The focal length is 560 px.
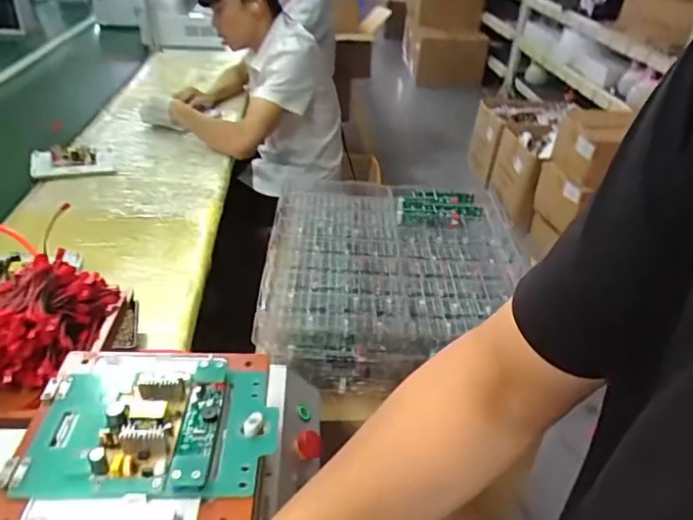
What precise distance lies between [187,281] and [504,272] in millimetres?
589

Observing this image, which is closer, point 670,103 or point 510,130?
point 670,103

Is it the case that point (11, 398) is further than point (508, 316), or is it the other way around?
point (11, 398)

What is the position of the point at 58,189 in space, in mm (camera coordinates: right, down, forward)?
(-577, -142, 1127)

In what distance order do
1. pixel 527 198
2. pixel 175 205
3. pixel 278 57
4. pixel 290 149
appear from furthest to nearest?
pixel 527 198
pixel 290 149
pixel 278 57
pixel 175 205

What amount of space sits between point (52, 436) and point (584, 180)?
6.629 feet

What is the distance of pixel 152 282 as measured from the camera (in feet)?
3.405

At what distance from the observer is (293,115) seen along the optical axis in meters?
1.557

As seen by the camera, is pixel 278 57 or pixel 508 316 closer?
pixel 508 316

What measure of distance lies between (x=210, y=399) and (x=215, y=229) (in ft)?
2.365

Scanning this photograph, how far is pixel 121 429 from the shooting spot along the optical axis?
0.450 meters

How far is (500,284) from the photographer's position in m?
0.787

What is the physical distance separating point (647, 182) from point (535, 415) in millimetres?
177

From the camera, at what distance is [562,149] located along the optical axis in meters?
2.420

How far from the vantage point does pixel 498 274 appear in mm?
812

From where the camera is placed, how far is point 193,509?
0.428 metres

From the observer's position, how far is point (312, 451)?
57.4 cm

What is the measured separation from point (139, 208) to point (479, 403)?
1.014m

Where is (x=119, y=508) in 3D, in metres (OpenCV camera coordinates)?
(-0.172, 0.189, 0.427)

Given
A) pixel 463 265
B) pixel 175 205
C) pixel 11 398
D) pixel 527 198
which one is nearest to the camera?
pixel 11 398

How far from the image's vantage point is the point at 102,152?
135.9cm

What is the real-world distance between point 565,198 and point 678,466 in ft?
7.576

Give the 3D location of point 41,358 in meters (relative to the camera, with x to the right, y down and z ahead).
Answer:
(-0.319, 0.103, 0.588)
